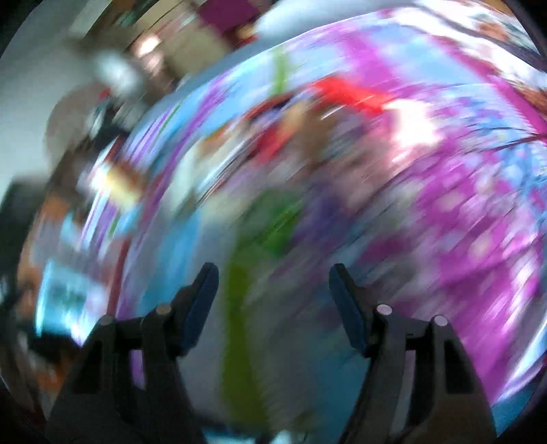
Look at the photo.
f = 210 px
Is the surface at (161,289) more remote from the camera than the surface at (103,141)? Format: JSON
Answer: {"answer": false}
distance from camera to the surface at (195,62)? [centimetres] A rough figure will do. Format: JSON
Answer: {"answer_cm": 126}
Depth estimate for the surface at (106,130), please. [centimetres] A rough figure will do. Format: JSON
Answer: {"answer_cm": 145}
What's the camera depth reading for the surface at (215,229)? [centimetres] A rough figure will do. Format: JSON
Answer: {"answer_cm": 24}
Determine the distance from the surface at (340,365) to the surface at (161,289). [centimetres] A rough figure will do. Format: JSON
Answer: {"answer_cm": 23}
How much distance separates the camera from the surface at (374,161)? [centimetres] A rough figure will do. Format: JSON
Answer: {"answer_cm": 18}
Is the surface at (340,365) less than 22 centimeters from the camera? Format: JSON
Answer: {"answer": true}
